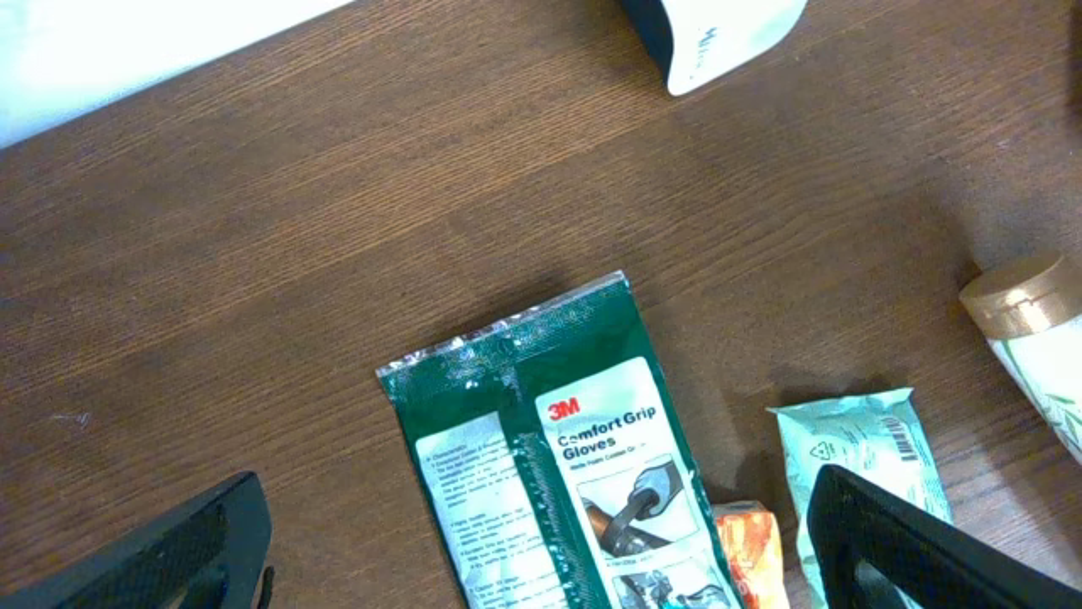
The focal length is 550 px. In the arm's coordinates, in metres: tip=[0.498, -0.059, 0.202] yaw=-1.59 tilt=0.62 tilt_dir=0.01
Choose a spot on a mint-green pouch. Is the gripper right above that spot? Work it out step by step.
Mint-green pouch: at (857, 432)
Spot straight below the gripper: (546, 434)
Gap right in the picture ~ 0.157 m
Gap up in the picture ~ 0.002 m
Picture right, in the arm's axes = (cos(yaw), sin(yaw)) = (cos(-1.59), sin(-1.59)) = (-0.019, -1.000)
Picture up, in the arm's axes = (-sin(yaw), cos(yaw)) = (1.000, -0.019)
Move = gap right * picture right + gap up * picture up = 0.157 * (-0.019, -1.000) + 0.002 * (1.000, -0.019) = (-0.001, -0.157) m
Target = tip + move = (0.498, -0.059) + (-0.001, -0.157) = (0.497, -0.216) m
Length of the move = sqrt((-0.001)**2 + (-0.157)**2) = 0.157 m
Lined up (within 0.02 m)? 0.157 >= 0.02, so no
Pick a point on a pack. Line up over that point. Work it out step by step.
Pack: at (558, 472)
Spot straight below the gripper: (546, 434)
Gap right in the picture ~ 0.006 m
Gap up in the picture ~ -0.018 m
Picture right, in the arm's axes = (cos(yaw), sin(yaw)) = (cos(-1.59), sin(-1.59)) = (-0.019, -1.000)
Picture up, in the arm's axes = (-sin(yaw), cos(yaw)) = (1.000, -0.019)
Move = gap right * picture right + gap up * picture up = 0.006 * (-0.019, -1.000) + (-0.018) * (1.000, -0.019) = (-0.018, -0.006) m
Target = tip + move = (0.498, -0.059) + (-0.018, -0.006) = (0.480, -0.065) m
Length of the move = sqrt((-0.018)**2 + (-0.006)**2) = 0.019 m
Lined up already (within 0.02 m)? 0.019 < 0.02, so yes
